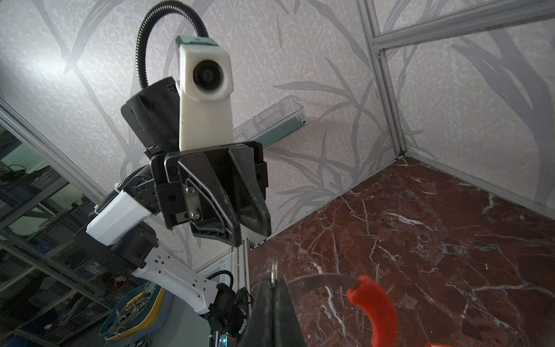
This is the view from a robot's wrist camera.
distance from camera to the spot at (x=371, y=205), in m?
It's 0.647 m away.
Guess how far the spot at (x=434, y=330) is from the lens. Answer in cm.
It's 36.6 cm away.
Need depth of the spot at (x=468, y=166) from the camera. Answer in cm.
55.9 cm or so.
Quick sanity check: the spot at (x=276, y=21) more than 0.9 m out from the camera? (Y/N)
N
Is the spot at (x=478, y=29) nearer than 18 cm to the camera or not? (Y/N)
N
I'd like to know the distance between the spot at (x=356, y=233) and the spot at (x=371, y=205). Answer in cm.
Around 11.2 cm, point to point.
